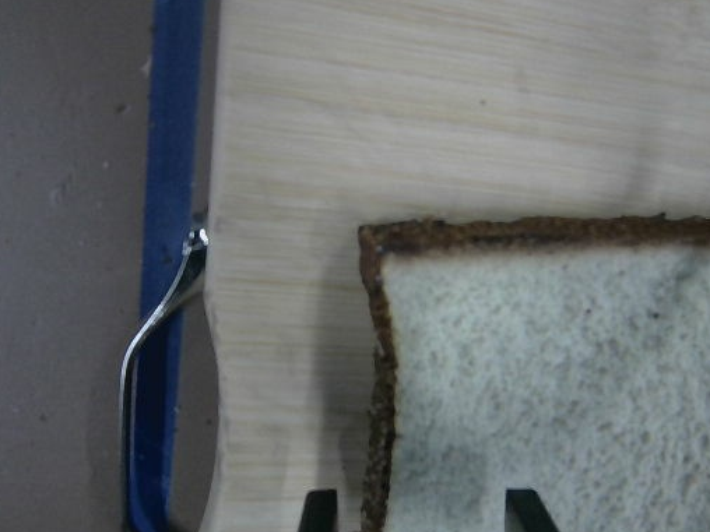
What is the true 3D distance from the board @ (413, 98) to the surface at (631, 373)? Answer: 8.3 centimetres
Give me the range from the camera to the board @ (413, 98). Answer: 13.7 centimetres
Let me know the depth of the surface at (544, 404). Answer: 15.2 centimetres
how about the surface at (306, 485), is it farther than 8.8 centimetres from the camera Answer: yep
Straight-line distance, the surface at (484, 261) to the surface at (306, 485)? Answer: 7.2 centimetres
Would you say the surface at (631, 373) sits under 9.6 centimetres away from the camera? Answer: nope
